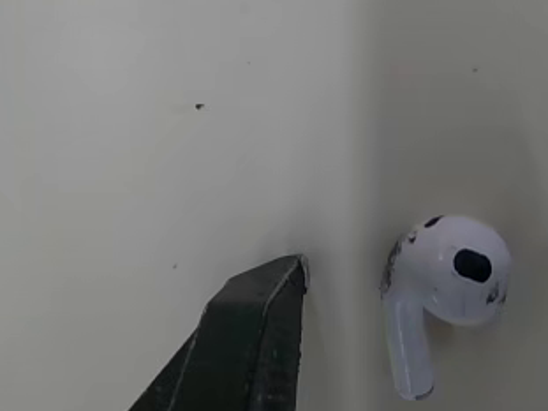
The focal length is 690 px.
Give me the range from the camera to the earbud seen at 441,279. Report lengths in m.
0.095 metres
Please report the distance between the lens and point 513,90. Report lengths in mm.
94 millimetres
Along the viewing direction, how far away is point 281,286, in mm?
83 millimetres
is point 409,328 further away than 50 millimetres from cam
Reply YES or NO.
YES
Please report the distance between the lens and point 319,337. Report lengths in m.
0.107 metres
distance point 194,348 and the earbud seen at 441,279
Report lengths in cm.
3.8 centimetres
